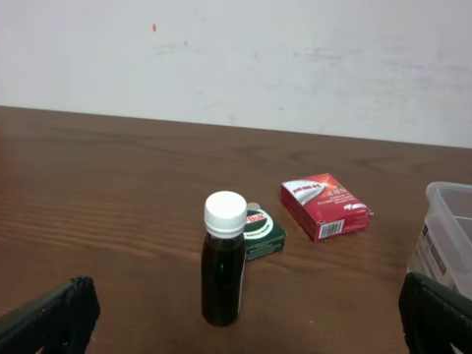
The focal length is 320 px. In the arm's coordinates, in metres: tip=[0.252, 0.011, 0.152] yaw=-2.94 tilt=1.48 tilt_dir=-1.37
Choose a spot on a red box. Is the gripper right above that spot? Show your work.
Red box: pixel (327, 210)
Where the gripper would land: below the picture
Offset right in the picture ≈ 0.107 m
Offset up in the picture ≈ 0.219 m
Picture right, in the arm's axes = (cos(yaw), sin(yaw)) = (cos(-2.94), sin(-2.94)) = (-0.980, -0.200)
Picture up, in the arm's axes = (-sin(yaw), cos(yaw)) = (0.200, -0.980)
Move = offset right × picture right + offset up × picture up = 0.107 × (-0.980, -0.200) + 0.219 × (0.200, -0.980) = (-0.061, -0.236) m
New position = tip + move = (0.252, 0.011) + (-0.061, -0.236) = (0.191, -0.225) m
Distance to move = √((-0.061)² + (-0.236)²) = 0.244 m
Lined up (within 0.02 m)? 0.244 ≥ 0.02, so no
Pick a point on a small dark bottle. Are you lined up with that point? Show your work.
Small dark bottle: pixel (224, 207)
Where the gripper would land: below the picture
Offset right in the picture ≈ -0.006 m
Offset up in the picture ≈ 0.108 m
Picture right, in the arm's axes = (cos(yaw), sin(yaw)) = (cos(-2.94), sin(-2.94)) = (-0.980, -0.200)
Picture up, in the arm's axes = (-sin(yaw), cos(yaw)) = (0.200, -0.980)
Move = offset right × picture right + offset up × picture up = -0.006 × (-0.980, -0.200) + 0.108 × (0.200, -0.980) = (0.027, -0.105) m
New position = tip + move = (0.252, 0.011) + (0.027, -0.105) = (0.279, -0.094) m
Distance to move = √(0.027² + (-0.105)²) = 0.108 m
Lined up (within 0.02 m)? 0.108 ≥ 0.02, so no
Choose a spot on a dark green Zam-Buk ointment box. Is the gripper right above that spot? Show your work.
Dark green Zam-Buk ointment box: pixel (264, 234)
Where the gripper would land: below the picture
Offset right in the picture ≈ 0.035 m
Offset up in the picture ≈ 0.183 m
Picture right, in the arm's axes = (cos(yaw), sin(yaw)) = (cos(-2.94), sin(-2.94)) = (-0.980, -0.200)
Picture up, in the arm's axes = (-sin(yaw), cos(yaw)) = (0.200, -0.980)
Move = offset right × picture right + offset up × picture up = 0.035 × (-0.980, -0.200) + 0.183 × (0.200, -0.980) = (0.002, -0.186) m
New position = tip + move = (0.252, 0.011) + (0.002, -0.186) = (0.254, -0.175) m
Distance to move = √(0.002² + (-0.186)²) = 0.186 m
Lined up (within 0.02 m)? 0.186 ≥ 0.02, so no
